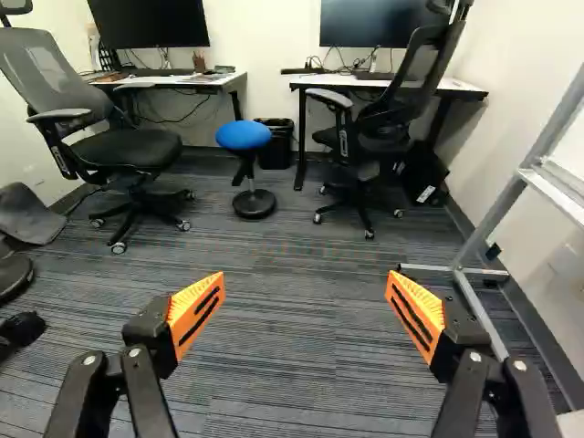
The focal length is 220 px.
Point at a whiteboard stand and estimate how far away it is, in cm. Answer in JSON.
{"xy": [538, 172], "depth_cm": 68.9}
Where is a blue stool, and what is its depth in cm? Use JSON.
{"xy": [242, 137], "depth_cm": 119.9}
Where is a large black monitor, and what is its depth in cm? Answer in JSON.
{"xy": [129, 23], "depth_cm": 145.4}
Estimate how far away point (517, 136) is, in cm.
110.8
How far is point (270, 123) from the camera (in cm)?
202.1
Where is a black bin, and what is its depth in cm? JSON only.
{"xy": [275, 157], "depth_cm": 205.4}
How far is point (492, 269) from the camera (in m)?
1.205
